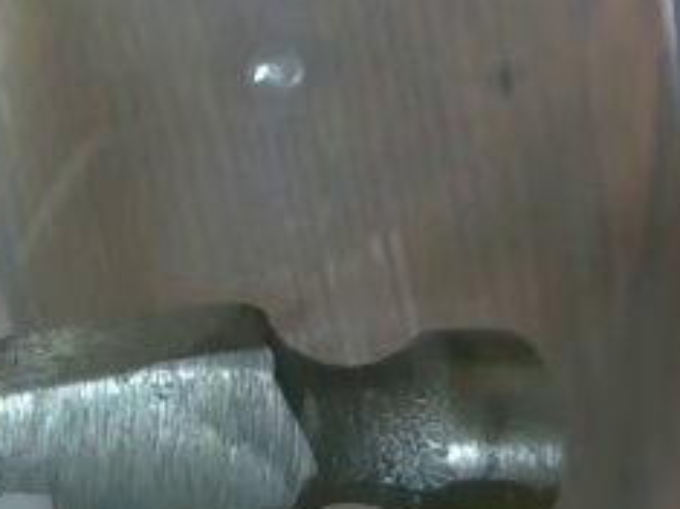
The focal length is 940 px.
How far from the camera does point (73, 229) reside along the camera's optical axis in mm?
218

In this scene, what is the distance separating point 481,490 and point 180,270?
158mm

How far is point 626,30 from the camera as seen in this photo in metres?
0.22

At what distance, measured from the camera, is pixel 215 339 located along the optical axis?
0.229 feet

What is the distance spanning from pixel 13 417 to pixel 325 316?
0.535 ft

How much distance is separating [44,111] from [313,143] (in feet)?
0.20

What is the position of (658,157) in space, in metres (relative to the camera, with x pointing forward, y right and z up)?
(0.226, 0.067, 0.021)

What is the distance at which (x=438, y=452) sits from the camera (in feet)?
0.24

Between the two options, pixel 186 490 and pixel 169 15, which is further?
pixel 169 15

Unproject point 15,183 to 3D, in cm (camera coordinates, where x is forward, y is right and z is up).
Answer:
(21.4, -7.6, 1.7)

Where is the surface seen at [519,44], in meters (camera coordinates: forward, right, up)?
(0.217, 0.037, 0.044)

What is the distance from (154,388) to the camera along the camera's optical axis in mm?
68

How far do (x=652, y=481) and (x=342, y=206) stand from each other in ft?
0.34

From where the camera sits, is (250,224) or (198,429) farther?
(250,224)

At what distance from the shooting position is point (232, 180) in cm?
21.9

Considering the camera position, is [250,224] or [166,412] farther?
[250,224]

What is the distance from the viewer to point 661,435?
0.24 metres

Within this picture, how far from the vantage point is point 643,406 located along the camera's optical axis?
0.24 metres

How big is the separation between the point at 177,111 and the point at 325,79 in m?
0.03

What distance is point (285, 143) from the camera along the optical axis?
0.22 metres
